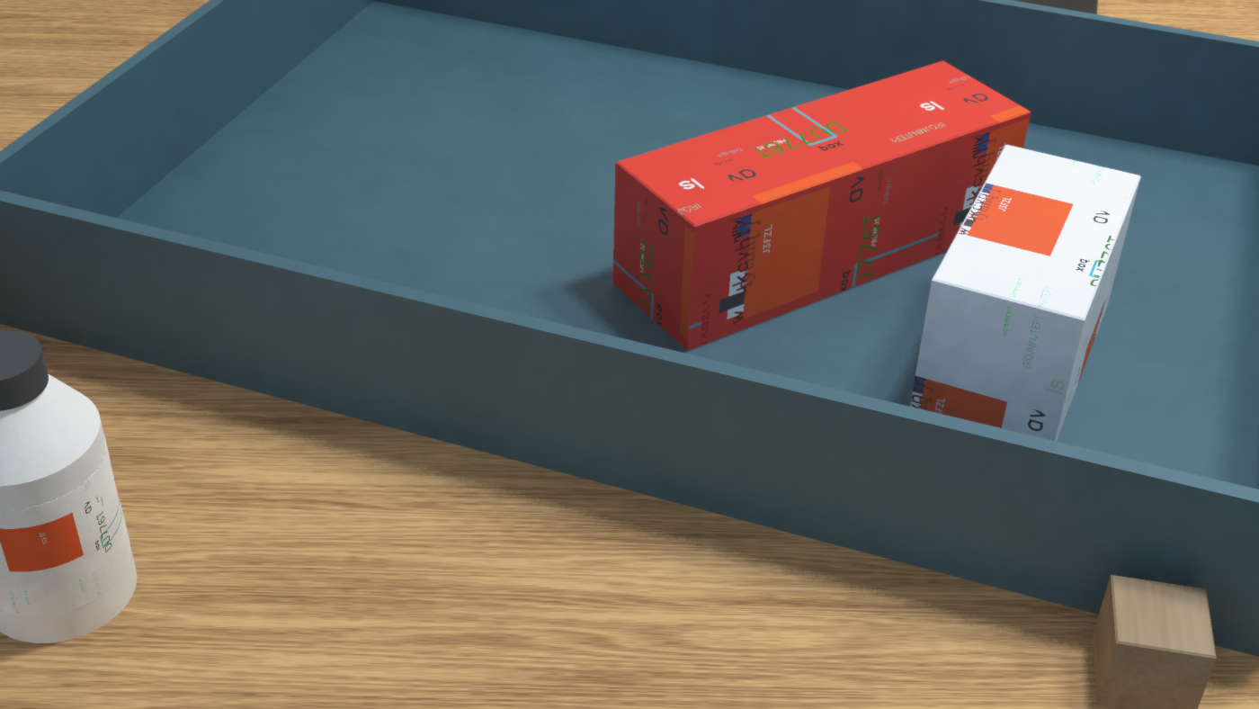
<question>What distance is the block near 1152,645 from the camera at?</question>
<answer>about 56.2 cm</answer>
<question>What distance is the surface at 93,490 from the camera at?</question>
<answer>about 57.3 cm</answer>
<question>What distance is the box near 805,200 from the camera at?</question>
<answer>about 73.7 cm</answer>
